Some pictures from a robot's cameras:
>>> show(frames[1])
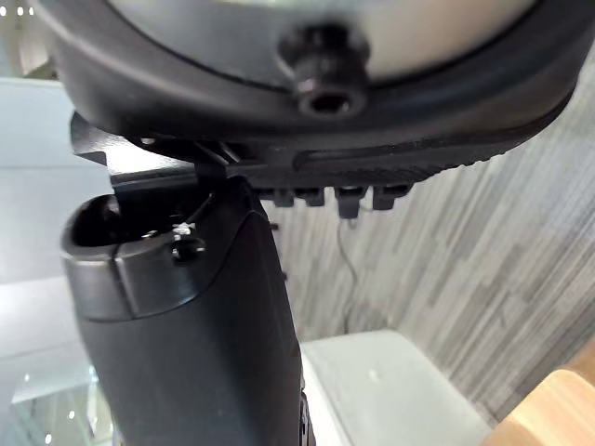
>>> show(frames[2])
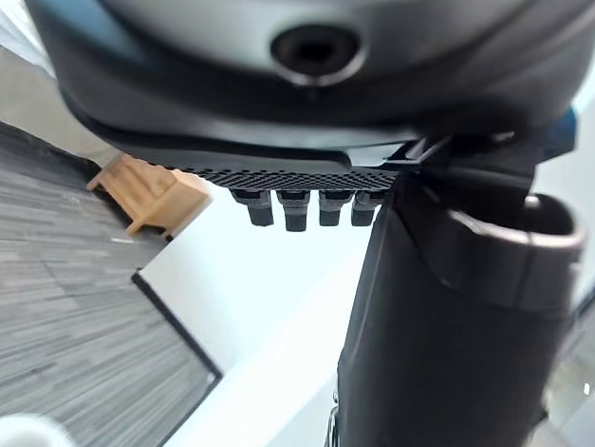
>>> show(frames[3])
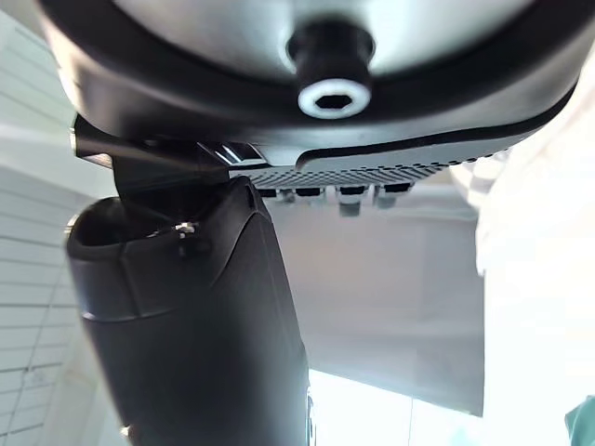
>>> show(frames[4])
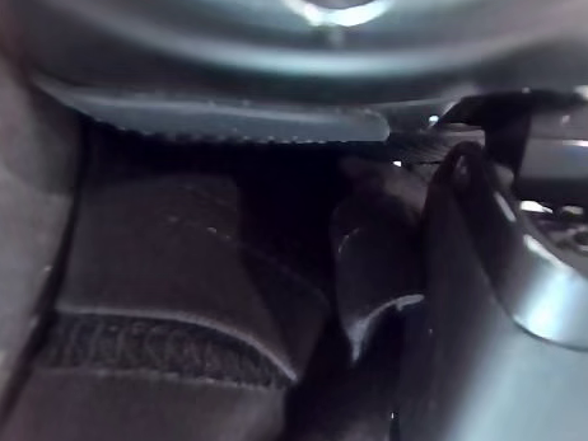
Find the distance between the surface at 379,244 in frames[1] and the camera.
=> 1.120 metres.
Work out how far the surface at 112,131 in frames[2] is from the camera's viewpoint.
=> 0.057 metres.
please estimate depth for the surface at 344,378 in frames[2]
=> 0.085 metres.
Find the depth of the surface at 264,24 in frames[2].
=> 0.042 metres.
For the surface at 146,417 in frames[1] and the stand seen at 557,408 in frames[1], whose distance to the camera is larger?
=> The stand seen at 557,408 in frames[1].
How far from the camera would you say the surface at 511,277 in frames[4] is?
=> 0.048 metres.
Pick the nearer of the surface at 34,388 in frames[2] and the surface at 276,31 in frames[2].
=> The surface at 276,31 in frames[2].
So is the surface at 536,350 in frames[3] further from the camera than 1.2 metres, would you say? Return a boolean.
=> False
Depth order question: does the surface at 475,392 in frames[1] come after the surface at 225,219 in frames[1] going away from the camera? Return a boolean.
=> True
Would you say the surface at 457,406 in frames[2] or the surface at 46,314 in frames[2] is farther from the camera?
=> The surface at 46,314 in frames[2].
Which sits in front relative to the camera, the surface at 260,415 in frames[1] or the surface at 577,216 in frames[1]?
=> The surface at 260,415 in frames[1].
